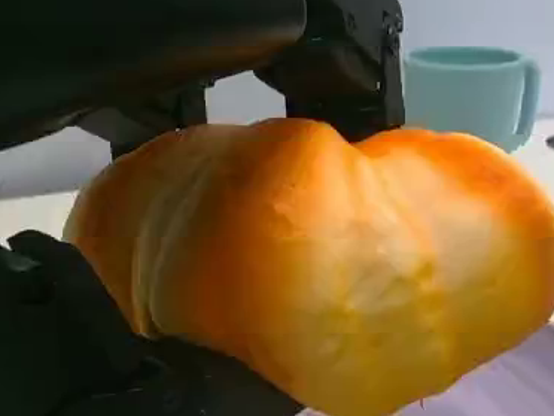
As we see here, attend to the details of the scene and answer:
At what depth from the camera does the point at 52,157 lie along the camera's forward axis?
449 mm

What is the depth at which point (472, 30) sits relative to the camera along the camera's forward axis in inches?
18.81

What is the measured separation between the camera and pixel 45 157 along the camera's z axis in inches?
17.65

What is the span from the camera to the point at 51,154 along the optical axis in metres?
0.449
